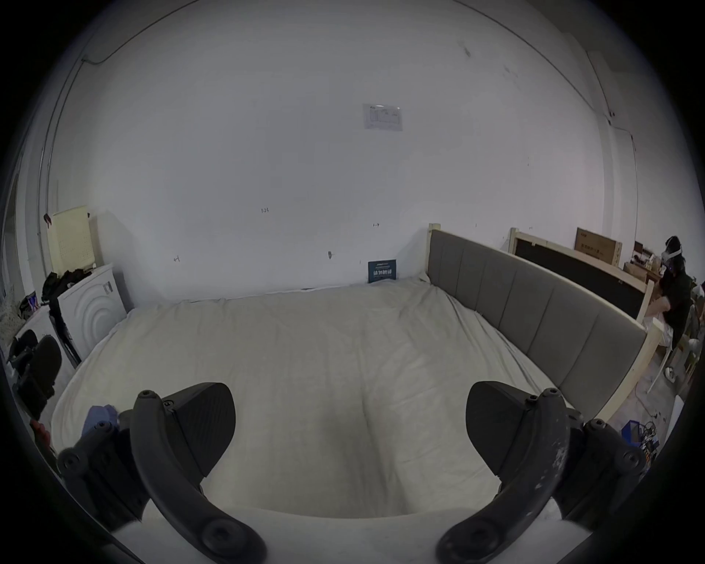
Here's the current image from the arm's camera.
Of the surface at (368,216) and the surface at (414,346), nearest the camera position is the surface at (414,346).
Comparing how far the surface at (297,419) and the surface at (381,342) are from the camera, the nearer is the surface at (297,419).
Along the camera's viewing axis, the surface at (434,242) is 1100 millimetres out.
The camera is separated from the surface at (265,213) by 1026 millimetres.
